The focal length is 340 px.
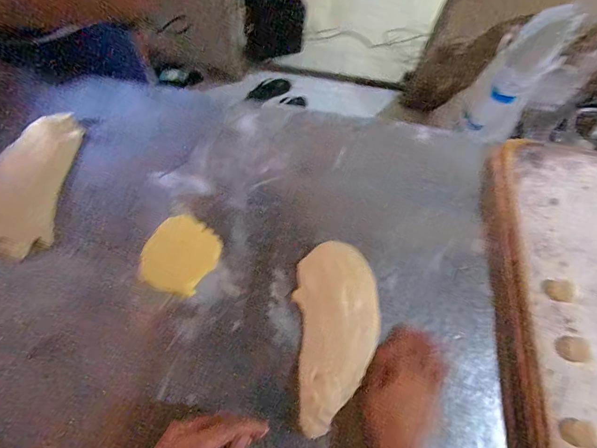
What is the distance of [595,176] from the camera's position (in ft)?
2.002

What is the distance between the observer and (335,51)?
2014 mm

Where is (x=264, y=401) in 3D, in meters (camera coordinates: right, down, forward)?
(-0.046, 0.238, 0.459)

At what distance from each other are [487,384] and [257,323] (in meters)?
0.335

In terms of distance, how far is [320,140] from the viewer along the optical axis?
662 millimetres

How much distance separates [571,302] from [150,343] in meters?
0.591

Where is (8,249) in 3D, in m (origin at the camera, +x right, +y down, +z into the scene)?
(-0.430, 0.038, 0.501)

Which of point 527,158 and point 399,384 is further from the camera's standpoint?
point 527,158

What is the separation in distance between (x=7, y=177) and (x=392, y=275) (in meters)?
0.614

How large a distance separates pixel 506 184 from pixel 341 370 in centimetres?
43.0

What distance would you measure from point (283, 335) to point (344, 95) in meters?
1.807

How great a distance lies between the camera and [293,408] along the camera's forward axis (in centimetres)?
45.7

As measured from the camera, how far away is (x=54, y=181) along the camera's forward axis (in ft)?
1.833

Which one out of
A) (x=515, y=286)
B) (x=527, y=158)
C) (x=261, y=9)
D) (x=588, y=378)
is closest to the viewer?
(x=588, y=378)

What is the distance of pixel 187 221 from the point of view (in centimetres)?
55.2

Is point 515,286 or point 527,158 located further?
point 527,158

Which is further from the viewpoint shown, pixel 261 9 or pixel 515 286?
pixel 261 9

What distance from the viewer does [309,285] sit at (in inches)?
20.52

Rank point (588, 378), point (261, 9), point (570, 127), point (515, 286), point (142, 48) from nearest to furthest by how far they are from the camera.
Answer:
1. point (588, 378)
2. point (515, 286)
3. point (142, 48)
4. point (570, 127)
5. point (261, 9)

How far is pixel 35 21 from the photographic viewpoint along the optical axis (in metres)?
0.560

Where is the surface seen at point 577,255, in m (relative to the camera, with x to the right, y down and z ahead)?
(0.429, 0.049, 0.537)

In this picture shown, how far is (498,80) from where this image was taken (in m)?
1.355

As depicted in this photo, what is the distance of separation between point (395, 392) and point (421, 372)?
49mm
